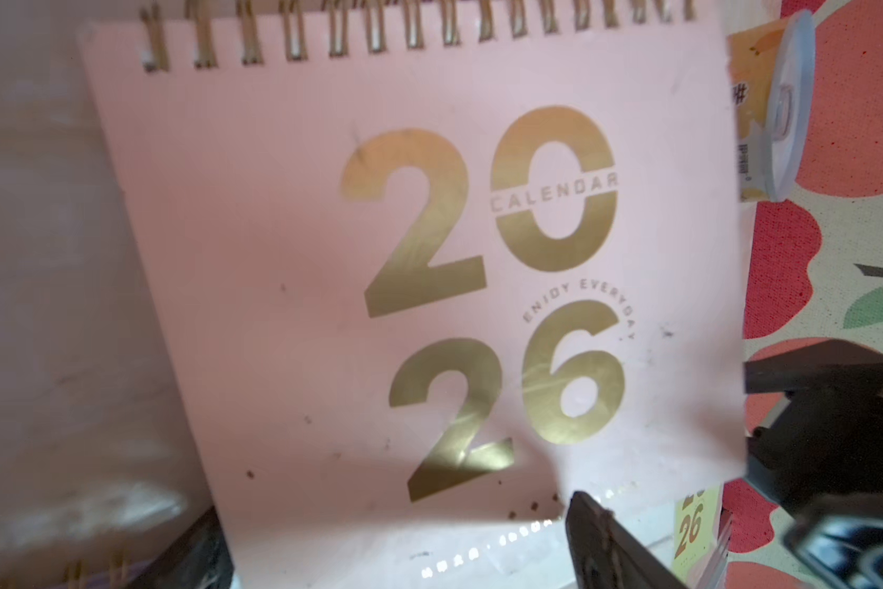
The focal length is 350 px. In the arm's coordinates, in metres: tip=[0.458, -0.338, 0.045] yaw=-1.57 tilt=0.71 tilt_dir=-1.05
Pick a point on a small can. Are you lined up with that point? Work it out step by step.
Small can: at (771, 49)
Spot straight below the gripper: (398, 510)
Offset right in the picture: about 0.163 m
Offset up in the picture: about 0.140 m
Picture right, in the arm's axes = (cos(yaw), sin(yaw)) = (cos(-1.57), sin(-1.57)) = (0.001, -1.000)
Picture up, in the arm's axes = (-sin(yaw), cos(yaw)) = (1.000, 0.001)
Move = offset right * picture right + offset up * picture up = 0.163 * (0.001, -1.000) + 0.140 * (1.000, 0.001) = (0.140, -0.163) m
New position = tip + move = (0.458, -0.338) + (0.140, -0.163) = (0.598, -0.501) m
Length of the move = sqrt(0.140^2 + (-0.163)^2) = 0.215 m
Lined up (within 0.02 m)? 0.215 >= 0.02, so no
